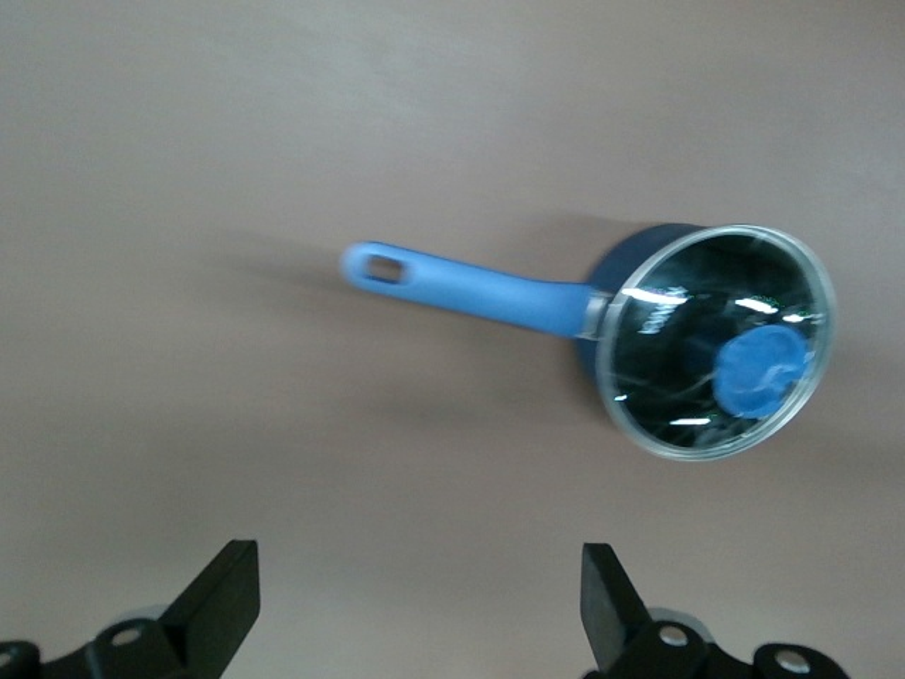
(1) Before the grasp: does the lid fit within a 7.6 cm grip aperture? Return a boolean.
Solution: False
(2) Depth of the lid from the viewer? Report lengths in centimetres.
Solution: Roughly 35.5 cm
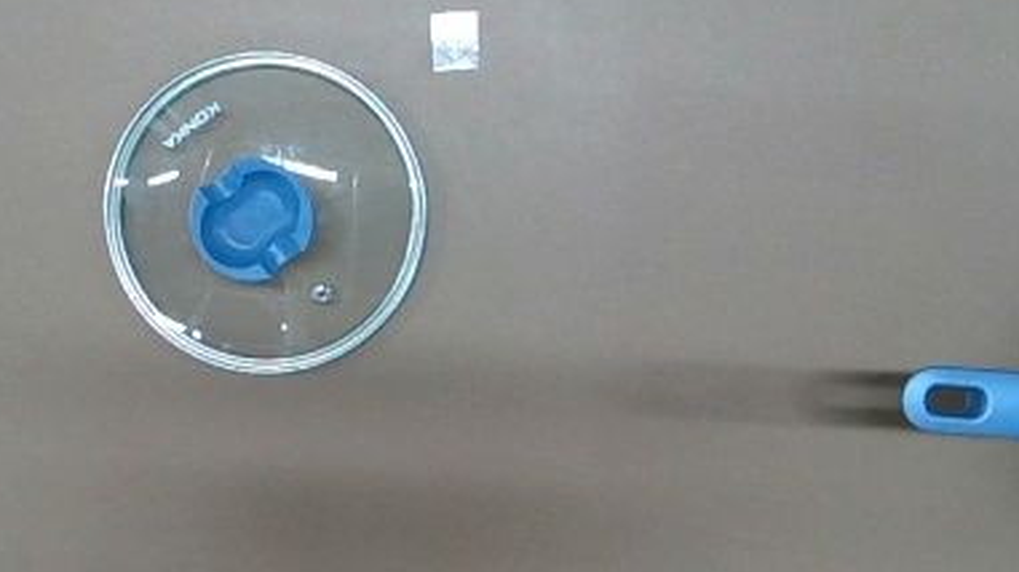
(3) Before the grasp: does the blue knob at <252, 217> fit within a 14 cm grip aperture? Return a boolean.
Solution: True
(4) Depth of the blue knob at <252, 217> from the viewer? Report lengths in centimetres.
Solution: Roughly 51.1 cm
